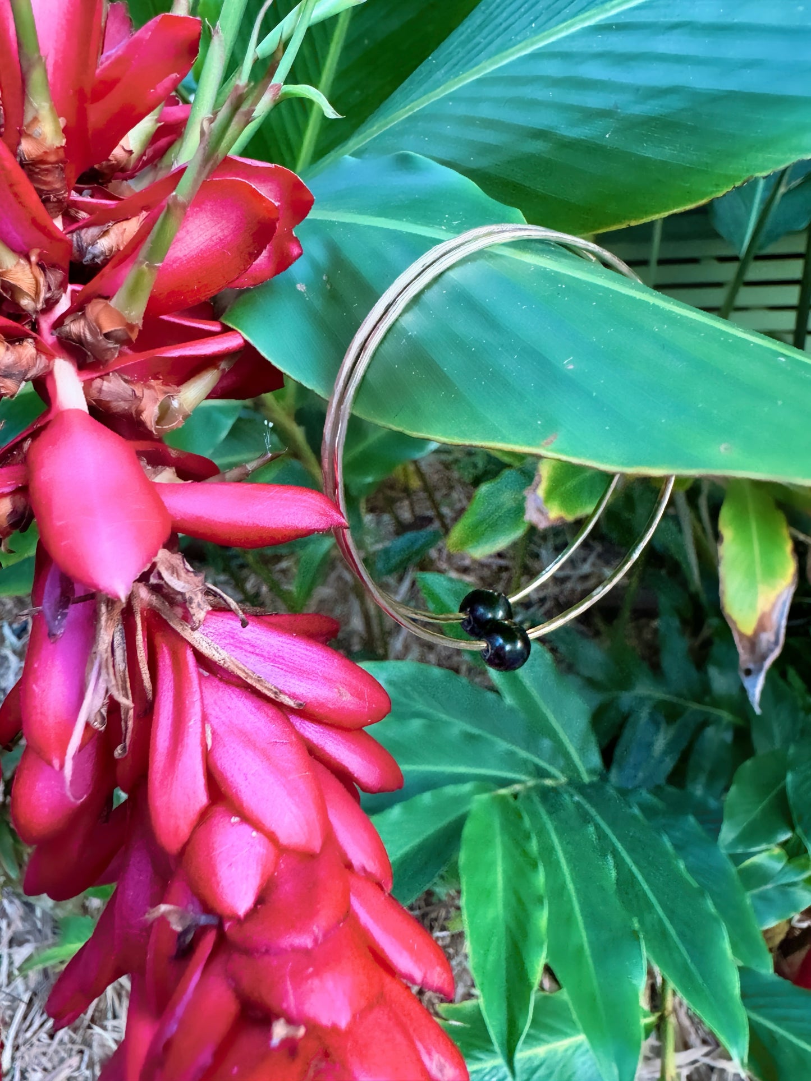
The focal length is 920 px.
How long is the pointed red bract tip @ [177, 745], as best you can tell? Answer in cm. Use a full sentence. Along its longest axis, the pointed red bract tip @ [177, 745] measures 3.4 cm.
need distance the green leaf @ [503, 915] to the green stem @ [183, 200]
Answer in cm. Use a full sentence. The green stem @ [183, 200] lies at a distance from the green leaf @ [503, 915] of about 18.9 cm.
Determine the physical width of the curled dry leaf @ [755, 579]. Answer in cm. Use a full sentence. A gripper closing on the curled dry leaf @ [755, 579] needs an opening of about 2.0 cm.
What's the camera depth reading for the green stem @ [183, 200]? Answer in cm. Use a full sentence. The green stem @ [183, 200] appears at a camera distance of 13.1 cm.
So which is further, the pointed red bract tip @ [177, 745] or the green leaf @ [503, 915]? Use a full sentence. From the camera's viewpoint, the farther of the pointed red bract tip @ [177, 745] and the green leaf @ [503, 915] is the green leaf.
